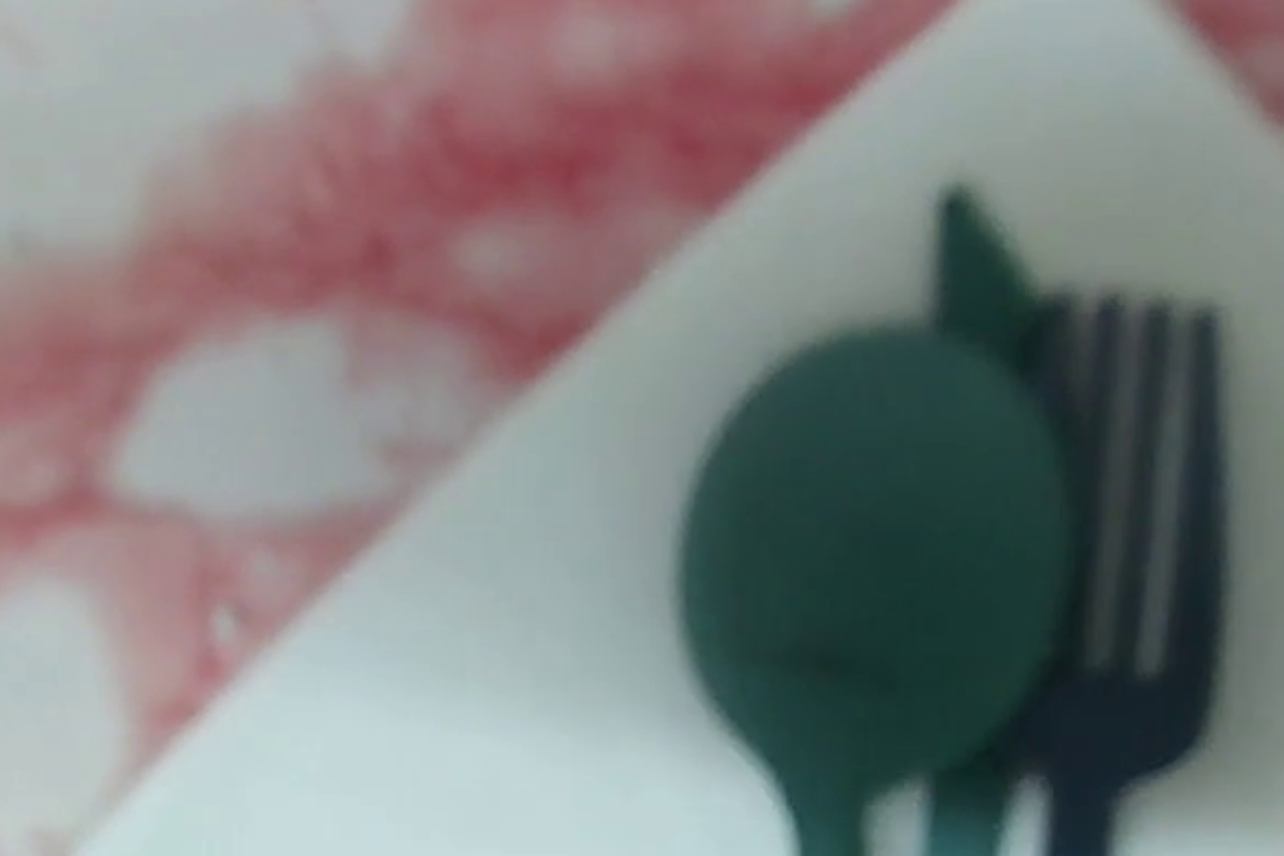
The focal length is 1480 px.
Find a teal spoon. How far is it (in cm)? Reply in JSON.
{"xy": [876, 560], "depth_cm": 13.6}
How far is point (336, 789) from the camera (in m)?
0.168
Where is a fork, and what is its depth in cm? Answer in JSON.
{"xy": [1120, 707], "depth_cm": 13.3}
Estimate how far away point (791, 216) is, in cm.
14.9
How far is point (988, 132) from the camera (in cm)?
14.4
